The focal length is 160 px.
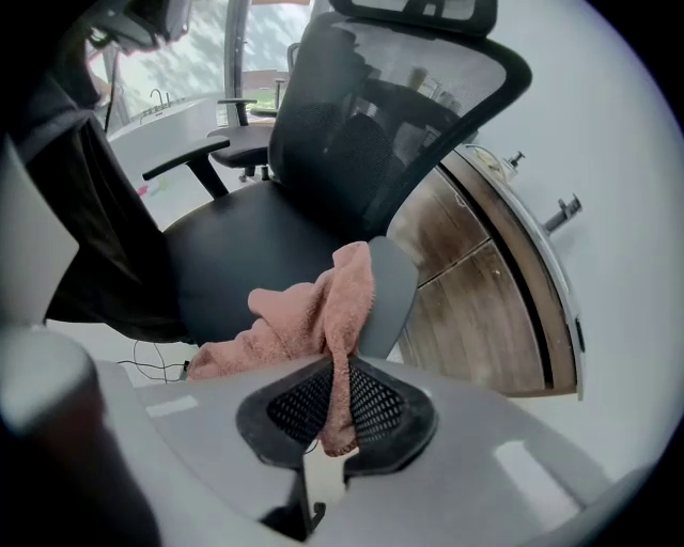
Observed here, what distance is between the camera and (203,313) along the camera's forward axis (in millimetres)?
271

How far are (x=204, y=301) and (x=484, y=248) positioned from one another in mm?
654

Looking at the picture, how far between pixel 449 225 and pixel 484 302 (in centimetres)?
23.0

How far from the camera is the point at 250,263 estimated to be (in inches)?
13.87

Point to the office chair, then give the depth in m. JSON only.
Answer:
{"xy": [257, 251], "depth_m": 0.371}

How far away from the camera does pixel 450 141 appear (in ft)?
0.64

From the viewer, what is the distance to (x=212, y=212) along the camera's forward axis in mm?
390

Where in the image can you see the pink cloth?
(311,315)

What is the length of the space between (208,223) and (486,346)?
2.678ft

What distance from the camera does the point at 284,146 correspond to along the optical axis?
0.37 meters

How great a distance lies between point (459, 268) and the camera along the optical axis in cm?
39.2

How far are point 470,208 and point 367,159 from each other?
0.29 meters

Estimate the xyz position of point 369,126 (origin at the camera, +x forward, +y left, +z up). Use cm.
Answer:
(25.1, -5.0, 29.3)

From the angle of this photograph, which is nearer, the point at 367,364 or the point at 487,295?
the point at 367,364

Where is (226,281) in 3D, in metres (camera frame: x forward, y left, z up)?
(0.317, 0.266, -0.016)

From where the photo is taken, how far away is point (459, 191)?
0.35 metres

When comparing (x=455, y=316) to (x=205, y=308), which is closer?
(x=205, y=308)

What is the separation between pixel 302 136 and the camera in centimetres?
32.7

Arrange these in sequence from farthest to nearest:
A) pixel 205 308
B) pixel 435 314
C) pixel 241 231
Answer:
1. pixel 435 314
2. pixel 241 231
3. pixel 205 308
